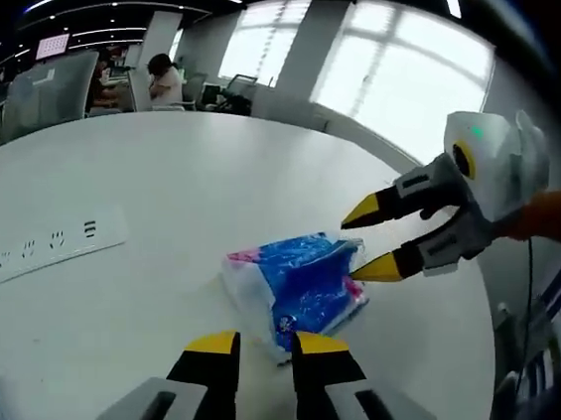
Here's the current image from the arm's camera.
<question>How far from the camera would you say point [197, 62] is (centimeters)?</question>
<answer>426.1 centimeters, roughly.</answer>
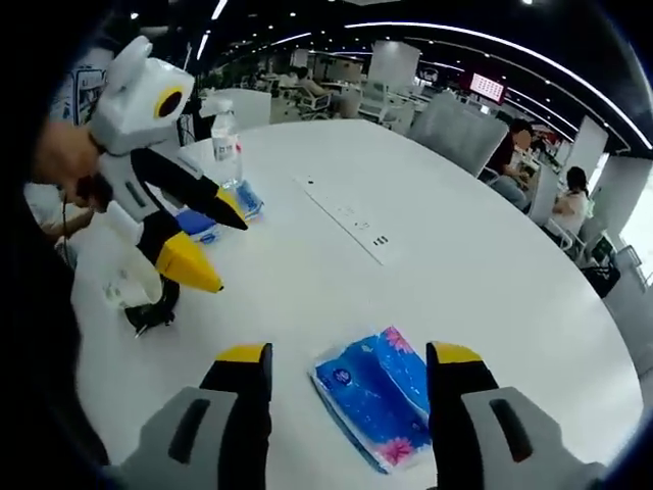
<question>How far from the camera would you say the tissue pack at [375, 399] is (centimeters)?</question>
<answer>16.0 centimeters, roughly.</answer>
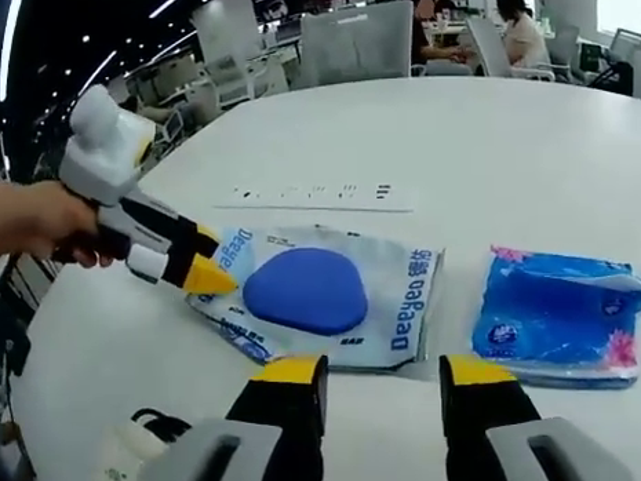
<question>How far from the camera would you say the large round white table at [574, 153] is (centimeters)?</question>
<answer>29.0 centimeters, roughly.</answer>
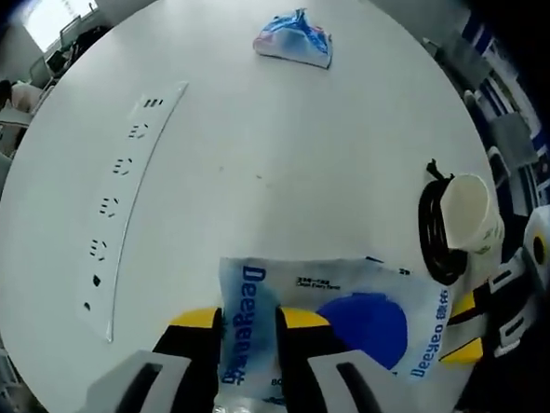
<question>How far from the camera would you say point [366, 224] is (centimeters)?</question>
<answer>16.3 centimeters, roughly.</answer>
